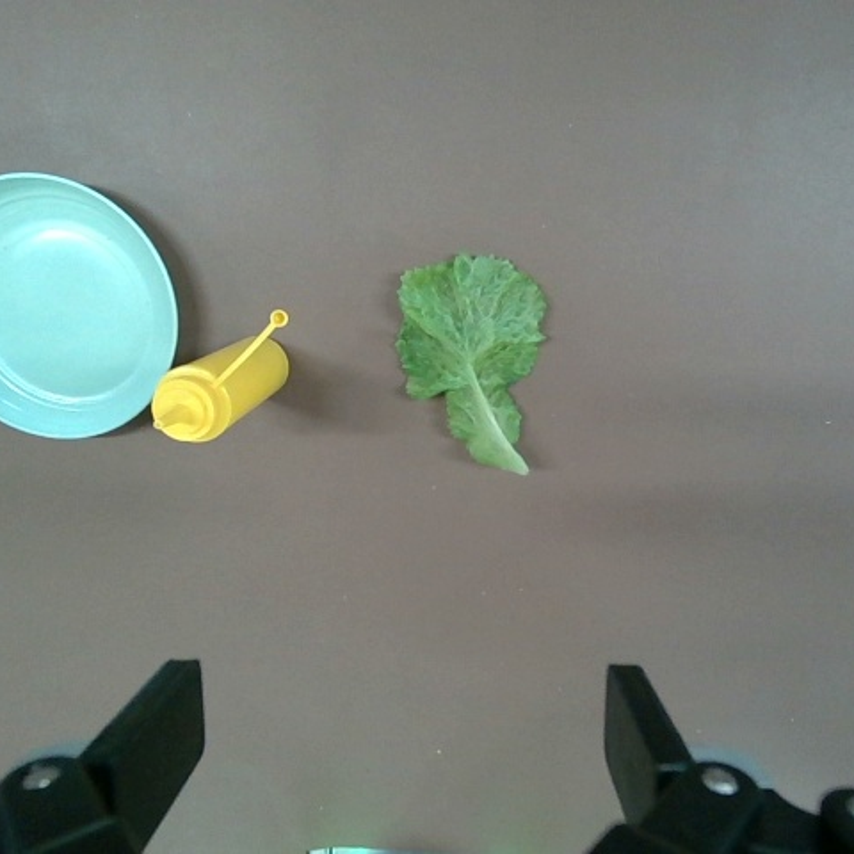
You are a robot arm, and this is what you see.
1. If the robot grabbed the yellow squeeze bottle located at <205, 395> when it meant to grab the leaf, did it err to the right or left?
Left.
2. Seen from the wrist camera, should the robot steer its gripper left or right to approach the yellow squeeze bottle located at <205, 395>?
Left.
